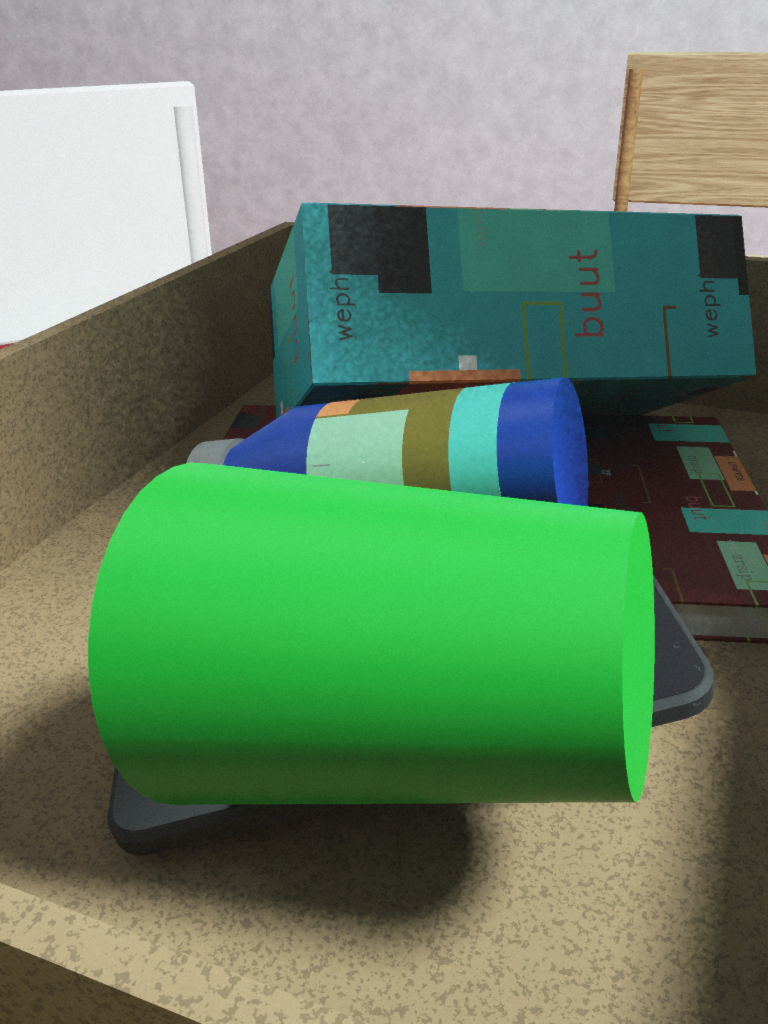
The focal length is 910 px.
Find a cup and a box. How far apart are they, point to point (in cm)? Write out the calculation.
Cup: at (371, 644), depth ≈ 15.7 cm
Box: at (509, 304), depth ≈ 31.8 cm
Offset in the image plane ≈ 10.6 cm
Depth offset = 31.8 − 15.7 = 16.1 cm
Total distance = √(offset in the image plane² + depth offset²) = √(10.6² + 16.1²) = 19.3 cm
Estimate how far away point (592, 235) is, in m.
0.328
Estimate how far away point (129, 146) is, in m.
1.300
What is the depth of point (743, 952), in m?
0.193
